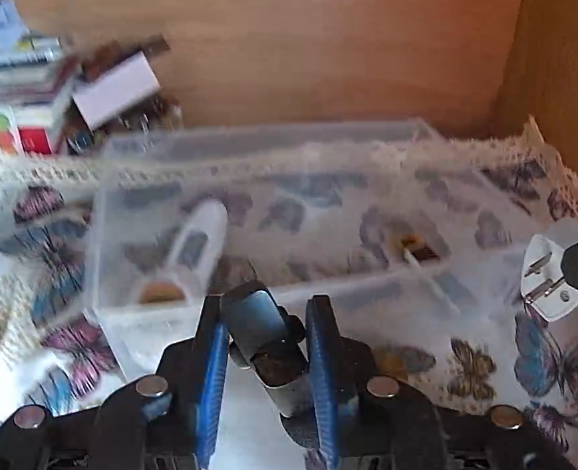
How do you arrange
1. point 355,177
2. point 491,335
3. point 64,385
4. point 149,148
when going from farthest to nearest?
point 355,177
point 149,148
point 491,335
point 64,385

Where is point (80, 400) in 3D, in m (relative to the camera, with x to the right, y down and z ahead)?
(-0.109, 0.090, 0.185)

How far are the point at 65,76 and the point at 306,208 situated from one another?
226 mm

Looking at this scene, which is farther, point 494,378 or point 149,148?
point 149,148

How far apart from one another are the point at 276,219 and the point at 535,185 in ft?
0.986

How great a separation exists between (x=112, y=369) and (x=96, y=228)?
0.080 metres

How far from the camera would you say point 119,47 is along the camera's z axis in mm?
297

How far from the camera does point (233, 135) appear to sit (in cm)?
29.3

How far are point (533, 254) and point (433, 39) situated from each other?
0.347 metres

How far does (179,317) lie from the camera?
6.37 inches

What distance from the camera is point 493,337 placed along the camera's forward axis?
9.81 inches

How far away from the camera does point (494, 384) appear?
22.0cm

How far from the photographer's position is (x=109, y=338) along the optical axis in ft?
0.532

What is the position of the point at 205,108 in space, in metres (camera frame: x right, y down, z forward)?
(-0.085, -0.130, 0.403)

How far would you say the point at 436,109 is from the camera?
0.471 metres

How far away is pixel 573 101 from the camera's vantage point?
35.1 cm

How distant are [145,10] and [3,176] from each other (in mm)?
197

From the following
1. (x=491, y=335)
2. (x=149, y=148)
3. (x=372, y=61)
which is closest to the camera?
(x=491, y=335)

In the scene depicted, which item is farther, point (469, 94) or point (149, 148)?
point (469, 94)

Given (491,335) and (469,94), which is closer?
(491,335)

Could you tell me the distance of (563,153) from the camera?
14.89 inches

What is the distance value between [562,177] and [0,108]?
1.750 ft

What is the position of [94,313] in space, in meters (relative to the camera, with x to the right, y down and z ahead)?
(-0.077, 0.033, 0.149)
